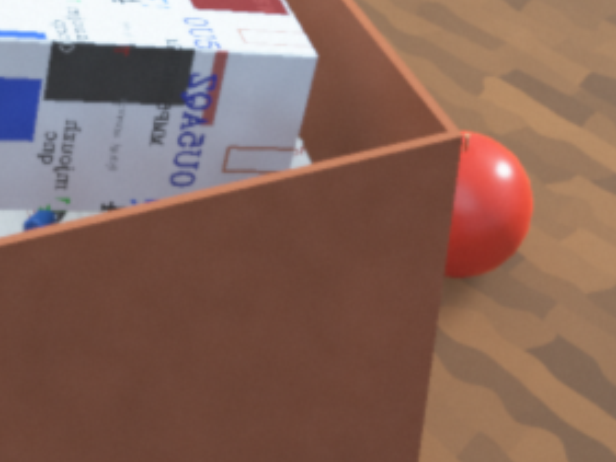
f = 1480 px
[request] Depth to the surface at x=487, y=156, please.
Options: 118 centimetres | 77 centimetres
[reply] 77 centimetres
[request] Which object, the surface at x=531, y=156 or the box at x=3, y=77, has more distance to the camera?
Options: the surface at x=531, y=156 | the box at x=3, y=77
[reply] the surface at x=531, y=156
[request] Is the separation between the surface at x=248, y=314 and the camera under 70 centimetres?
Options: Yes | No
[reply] Yes
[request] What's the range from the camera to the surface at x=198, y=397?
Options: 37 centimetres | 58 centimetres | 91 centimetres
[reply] 58 centimetres
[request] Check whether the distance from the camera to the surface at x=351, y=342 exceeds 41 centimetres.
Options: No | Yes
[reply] Yes
